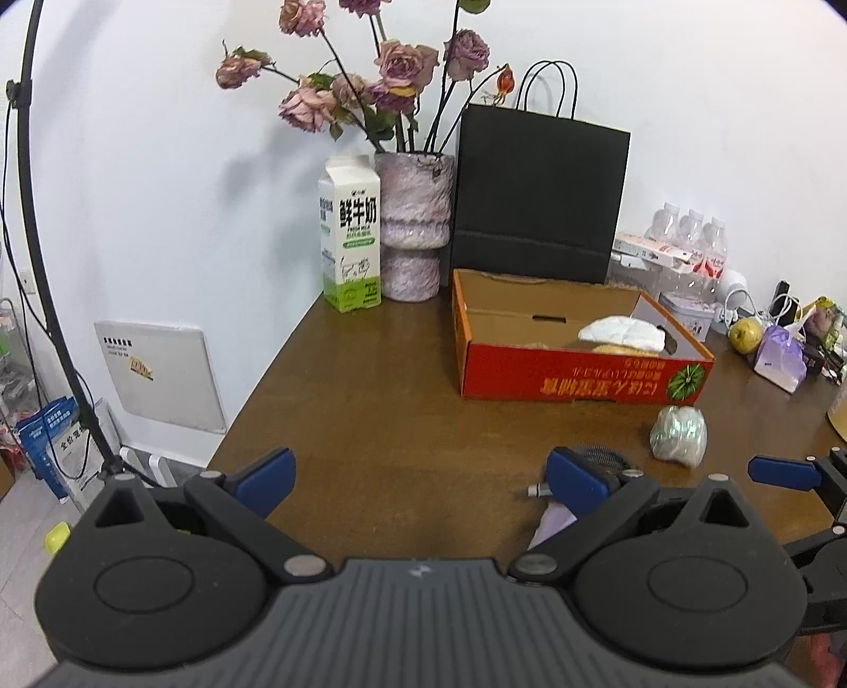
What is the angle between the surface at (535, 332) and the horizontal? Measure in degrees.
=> Approximately 1°.
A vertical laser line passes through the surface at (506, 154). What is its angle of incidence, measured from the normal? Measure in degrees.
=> Approximately 87°.
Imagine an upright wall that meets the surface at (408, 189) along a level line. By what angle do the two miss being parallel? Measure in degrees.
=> Approximately 2°.
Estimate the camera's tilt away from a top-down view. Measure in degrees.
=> Approximately 60°.
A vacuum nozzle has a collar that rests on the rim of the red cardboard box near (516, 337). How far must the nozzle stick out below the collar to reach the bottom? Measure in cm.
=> Approximately 7.1 cm.
